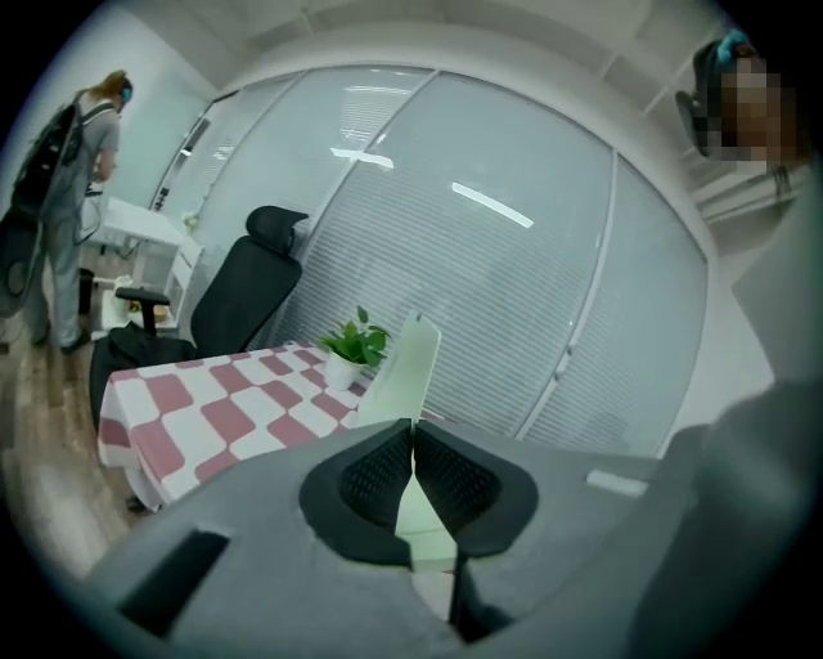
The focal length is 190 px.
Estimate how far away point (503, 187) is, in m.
0.63
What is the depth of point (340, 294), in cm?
70.7
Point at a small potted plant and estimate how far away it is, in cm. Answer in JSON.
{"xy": [355, 349], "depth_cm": 49.1}
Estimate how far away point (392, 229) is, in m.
0.68
